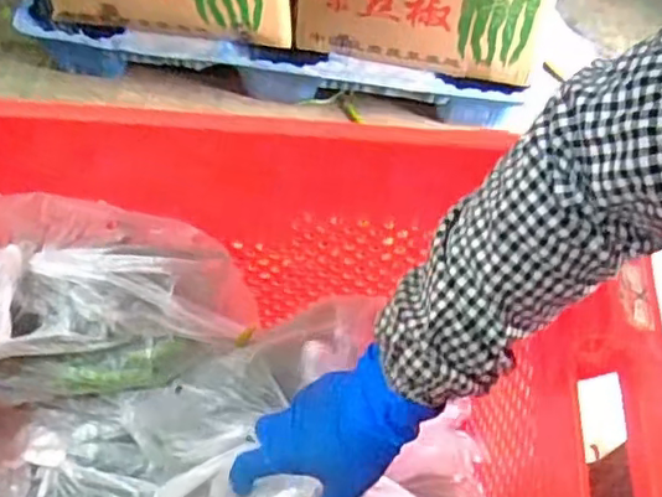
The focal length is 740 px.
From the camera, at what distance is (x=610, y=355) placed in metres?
0.430

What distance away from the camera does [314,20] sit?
5.231ft

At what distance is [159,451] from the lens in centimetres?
56.5

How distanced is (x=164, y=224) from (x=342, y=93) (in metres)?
1.155

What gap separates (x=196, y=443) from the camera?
546 mm

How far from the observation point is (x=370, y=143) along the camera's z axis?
52.2 cm

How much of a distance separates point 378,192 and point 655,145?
272 millimetres

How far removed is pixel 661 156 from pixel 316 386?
0.997 ft

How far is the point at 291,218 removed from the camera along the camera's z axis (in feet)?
1.960

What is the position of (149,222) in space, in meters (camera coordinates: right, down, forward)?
(-0.148, -0.020, 0.605)

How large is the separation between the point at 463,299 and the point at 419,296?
3.5cm

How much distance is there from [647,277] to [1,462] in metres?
0.508

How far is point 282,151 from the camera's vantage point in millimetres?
540

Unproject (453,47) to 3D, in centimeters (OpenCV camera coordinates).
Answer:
(25.9, -42.4, 158.6)

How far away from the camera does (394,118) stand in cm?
173.1

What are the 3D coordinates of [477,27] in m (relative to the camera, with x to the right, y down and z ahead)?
(0.300, -0.448, 1.525)

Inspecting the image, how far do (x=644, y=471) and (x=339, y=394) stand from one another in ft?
0.663

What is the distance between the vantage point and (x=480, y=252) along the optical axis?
411mm
